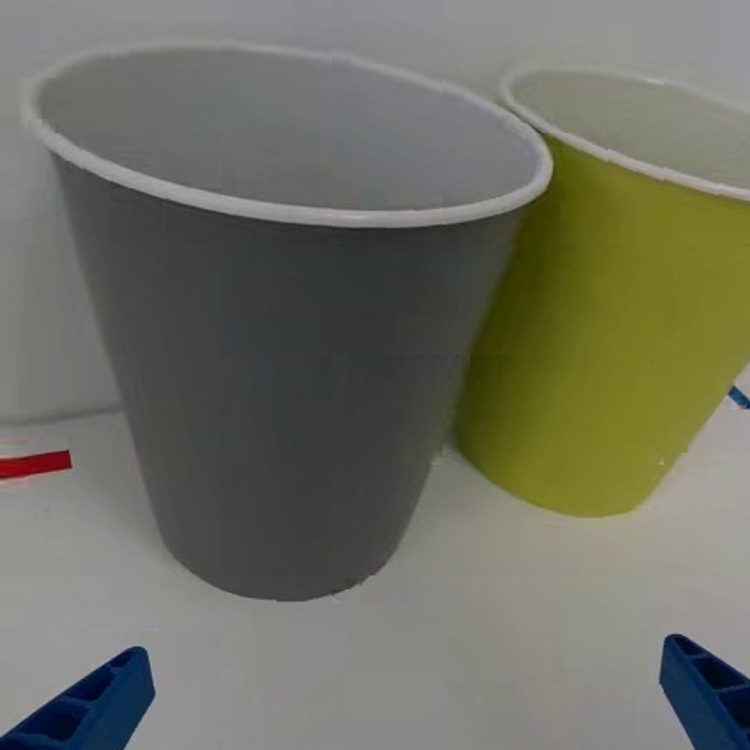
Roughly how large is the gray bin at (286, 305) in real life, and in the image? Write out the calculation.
True span ≈ 23.6 cm
Opposite edges: (147, 482), (321, 55)
Span in pixels = √((321 - 147)² + (482 - 55)²) = 461 px
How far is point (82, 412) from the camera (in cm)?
45.0
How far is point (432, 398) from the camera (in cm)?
30.5
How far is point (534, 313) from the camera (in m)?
0.379
